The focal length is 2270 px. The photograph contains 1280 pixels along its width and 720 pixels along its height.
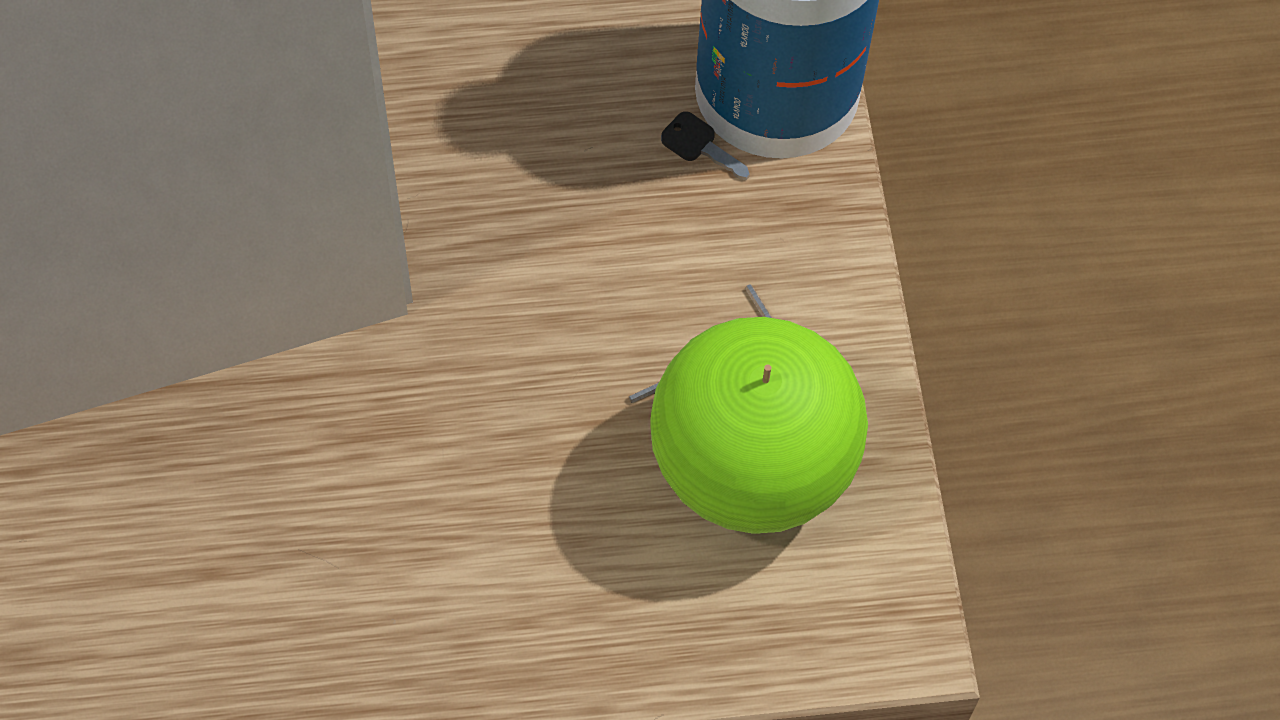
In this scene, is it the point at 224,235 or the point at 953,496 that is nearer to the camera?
the point at 224,235

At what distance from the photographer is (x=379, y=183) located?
81.8cm

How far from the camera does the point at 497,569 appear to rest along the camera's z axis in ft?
2.826

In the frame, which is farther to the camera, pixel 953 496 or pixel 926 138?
pixel 926 138

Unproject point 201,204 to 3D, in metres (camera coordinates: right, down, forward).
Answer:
(-0.152, -0.054, 0.790)

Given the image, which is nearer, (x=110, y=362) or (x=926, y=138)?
(x=110, y=362)

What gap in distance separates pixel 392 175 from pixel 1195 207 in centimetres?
111.6

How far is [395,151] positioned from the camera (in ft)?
3.098

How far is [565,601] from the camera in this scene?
0.856 m

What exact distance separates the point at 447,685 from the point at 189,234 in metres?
0.190

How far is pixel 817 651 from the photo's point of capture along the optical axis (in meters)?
0.849

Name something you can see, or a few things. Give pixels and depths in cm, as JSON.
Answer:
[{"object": "key", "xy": [699, 143], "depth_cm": 94.5}]

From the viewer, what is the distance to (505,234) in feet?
3.043

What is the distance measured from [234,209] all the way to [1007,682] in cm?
95.9

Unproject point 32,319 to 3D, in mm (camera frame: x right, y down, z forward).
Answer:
(-218, -15, 817)

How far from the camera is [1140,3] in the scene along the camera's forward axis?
6.212ft

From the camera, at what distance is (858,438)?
831 mm

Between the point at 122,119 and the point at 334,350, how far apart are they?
19.1 cm
